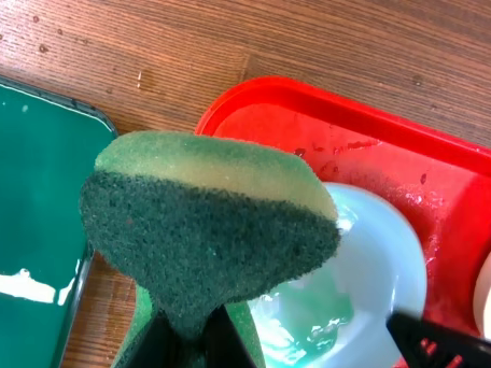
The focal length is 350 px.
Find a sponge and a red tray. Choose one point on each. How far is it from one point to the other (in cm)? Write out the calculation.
Sponge: at (208, 209), depth: about 6.8 cm
Red tray: at (459, 187), depth: about 24.9 cm
Offset across the image: about 18.8 cm
Depth offset = 24.9 - 6.8 = 18.1 cm
Total distance = sqrt(offset across the image^2 + depth offset^2) = sqrt(18.8^2 + 18.1^2) = 26.1 cm
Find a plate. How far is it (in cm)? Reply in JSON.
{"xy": [320, 315], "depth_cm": 26.1}
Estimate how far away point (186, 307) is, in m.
0.07
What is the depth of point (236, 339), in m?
0.07
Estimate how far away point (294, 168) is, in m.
0.08
